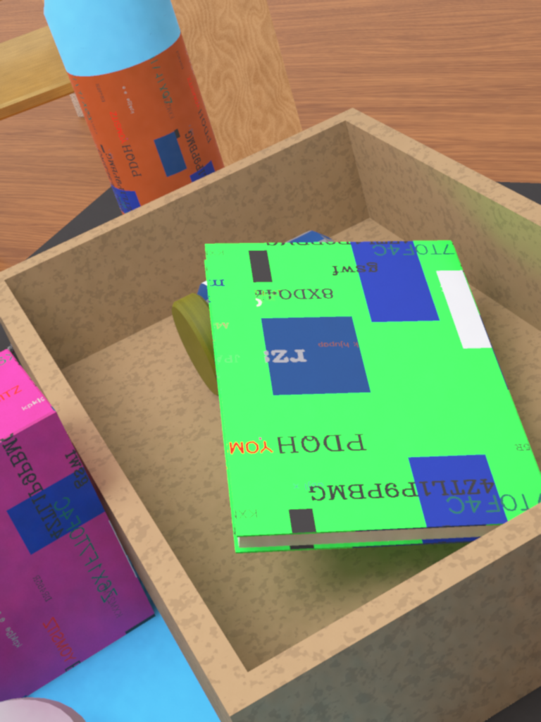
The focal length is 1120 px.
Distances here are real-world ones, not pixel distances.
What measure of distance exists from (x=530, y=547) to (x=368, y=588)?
0.11 metres

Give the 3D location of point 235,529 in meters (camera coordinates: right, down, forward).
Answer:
(-0.014, 0.069, 0.464)

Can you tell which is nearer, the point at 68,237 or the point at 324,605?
the point at 324,605

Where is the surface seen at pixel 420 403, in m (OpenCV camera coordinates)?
(0.069, 0.019, 0.512)

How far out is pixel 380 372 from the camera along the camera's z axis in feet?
1.73

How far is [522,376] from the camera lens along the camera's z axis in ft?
1.89

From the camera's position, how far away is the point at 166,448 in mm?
610

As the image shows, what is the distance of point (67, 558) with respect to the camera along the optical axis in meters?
0.48

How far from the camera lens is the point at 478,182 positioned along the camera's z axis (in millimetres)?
602

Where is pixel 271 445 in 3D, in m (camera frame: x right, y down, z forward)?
(0.000, 0.036, 0.487)

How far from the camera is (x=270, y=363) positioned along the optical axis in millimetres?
526

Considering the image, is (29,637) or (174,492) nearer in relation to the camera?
(29,637)

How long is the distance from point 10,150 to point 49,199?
448 mm

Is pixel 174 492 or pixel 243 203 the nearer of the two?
pixel 174 492

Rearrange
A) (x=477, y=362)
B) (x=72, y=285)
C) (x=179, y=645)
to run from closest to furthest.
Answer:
(x=179, y=645)
(x=477, y=362)
(x=72, y=285)

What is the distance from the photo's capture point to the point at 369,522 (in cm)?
45.8

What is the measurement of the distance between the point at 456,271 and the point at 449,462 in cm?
13.8

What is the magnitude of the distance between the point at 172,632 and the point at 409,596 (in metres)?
0.14

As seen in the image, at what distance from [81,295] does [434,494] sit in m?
0.30

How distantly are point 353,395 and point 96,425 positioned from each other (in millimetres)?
192

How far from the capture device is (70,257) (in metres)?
0.67

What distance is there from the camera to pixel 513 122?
255.1 centimetres

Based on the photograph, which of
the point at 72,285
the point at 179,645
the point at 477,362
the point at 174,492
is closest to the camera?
the point at 179,645
